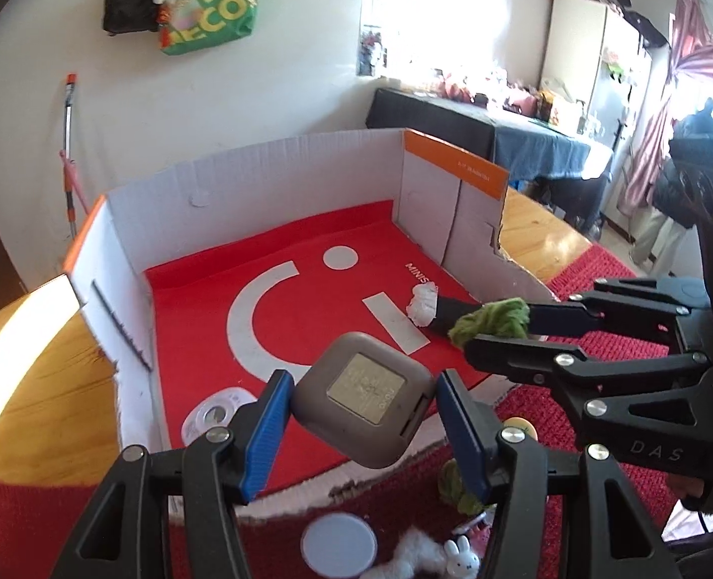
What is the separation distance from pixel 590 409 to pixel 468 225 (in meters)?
0.20

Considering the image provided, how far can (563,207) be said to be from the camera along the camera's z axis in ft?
4.72

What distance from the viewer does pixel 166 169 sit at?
197 mm

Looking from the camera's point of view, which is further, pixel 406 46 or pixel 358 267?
pixel 406 46

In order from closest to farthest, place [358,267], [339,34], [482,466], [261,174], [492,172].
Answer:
1. [482,466]
2. [492,172]
3. [261,174]
4. [358,267]
5. [339,34]

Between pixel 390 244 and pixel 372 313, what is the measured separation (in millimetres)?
95

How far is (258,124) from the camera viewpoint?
1.07m

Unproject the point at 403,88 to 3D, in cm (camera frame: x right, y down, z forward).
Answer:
(19.4, -86.8, 111.6)

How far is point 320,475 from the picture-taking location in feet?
0.47

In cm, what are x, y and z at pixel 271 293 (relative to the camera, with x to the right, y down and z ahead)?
(-7.2, 0.3, 25.4)

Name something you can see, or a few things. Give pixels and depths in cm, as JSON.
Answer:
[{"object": "open cardboard box", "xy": [244, 175], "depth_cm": 23.6}, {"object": "grey rounded-square case", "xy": [364, 404], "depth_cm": 10.6}, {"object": "white tape roll", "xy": [213, 414], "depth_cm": 14.4}, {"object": "pale round disc", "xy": [339, 545], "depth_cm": 11.2}]

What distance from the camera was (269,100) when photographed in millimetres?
1023

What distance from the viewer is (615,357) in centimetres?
20.9

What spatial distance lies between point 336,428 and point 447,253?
0.22 metres

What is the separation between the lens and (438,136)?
93.5 centimetres

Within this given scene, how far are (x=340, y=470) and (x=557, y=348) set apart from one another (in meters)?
0.12

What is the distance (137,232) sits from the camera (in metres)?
0.21

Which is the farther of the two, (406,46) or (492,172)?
(406,46)
